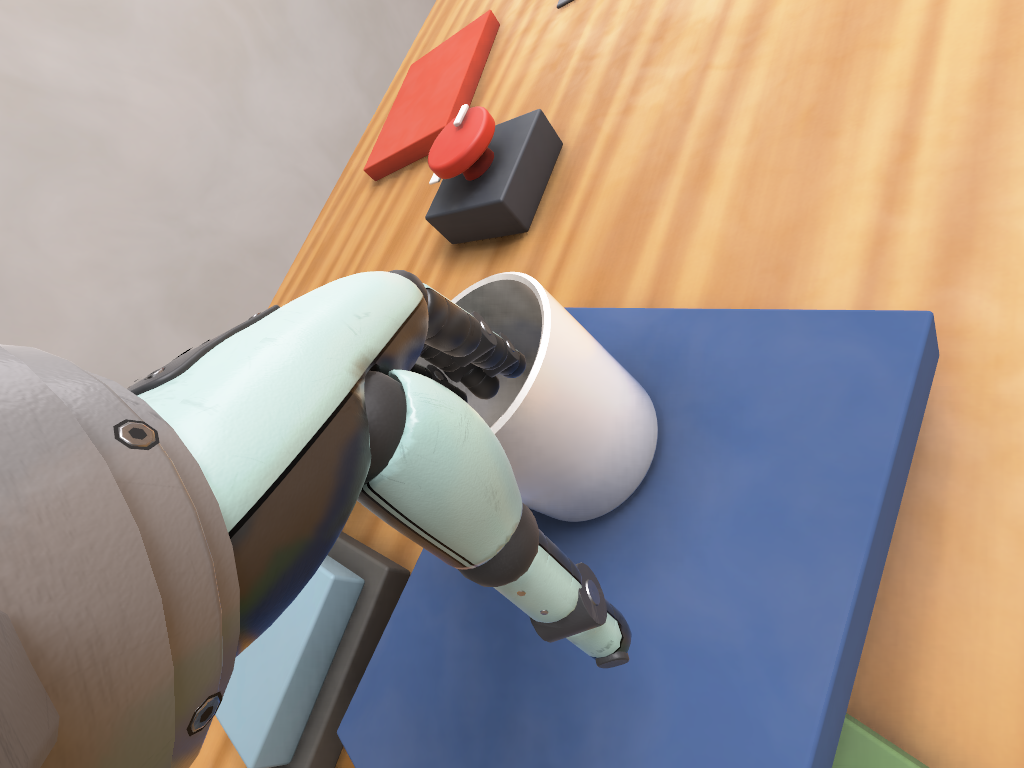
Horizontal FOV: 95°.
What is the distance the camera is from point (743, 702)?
0.162 m

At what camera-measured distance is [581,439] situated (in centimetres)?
18.6

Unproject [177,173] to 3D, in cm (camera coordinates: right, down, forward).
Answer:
(-115.6, -72.7, 162.5)

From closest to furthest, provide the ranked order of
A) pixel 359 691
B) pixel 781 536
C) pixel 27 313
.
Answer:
1. pixel 781 536
2. pixel 359 691
3. pixel 27 313

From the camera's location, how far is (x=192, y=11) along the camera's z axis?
63.62 inches

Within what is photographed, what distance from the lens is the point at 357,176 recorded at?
793mm

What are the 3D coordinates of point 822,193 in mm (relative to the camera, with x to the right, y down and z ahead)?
(190, -116, 287)

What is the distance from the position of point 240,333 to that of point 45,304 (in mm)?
1911

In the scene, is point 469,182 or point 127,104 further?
point 127,104

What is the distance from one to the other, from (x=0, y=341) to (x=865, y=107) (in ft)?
6.546

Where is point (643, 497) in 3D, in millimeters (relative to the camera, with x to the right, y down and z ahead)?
(62, 53, 221)

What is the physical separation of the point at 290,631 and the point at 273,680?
0.029 metres

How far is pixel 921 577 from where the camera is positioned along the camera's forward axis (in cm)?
19.1

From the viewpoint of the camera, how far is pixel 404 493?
0.090 metres

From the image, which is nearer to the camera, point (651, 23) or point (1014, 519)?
point (1014, 519)

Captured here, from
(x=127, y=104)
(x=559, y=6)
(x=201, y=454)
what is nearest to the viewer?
(x=201, y=454)

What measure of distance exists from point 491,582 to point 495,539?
1.4 centimetres

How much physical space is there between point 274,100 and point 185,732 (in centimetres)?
229.9

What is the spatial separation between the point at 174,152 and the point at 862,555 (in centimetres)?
211.4

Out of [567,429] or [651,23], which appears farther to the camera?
[651,23]

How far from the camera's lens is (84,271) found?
57.90 inches

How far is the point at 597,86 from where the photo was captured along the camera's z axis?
482mm

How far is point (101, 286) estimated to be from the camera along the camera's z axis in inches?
59.20
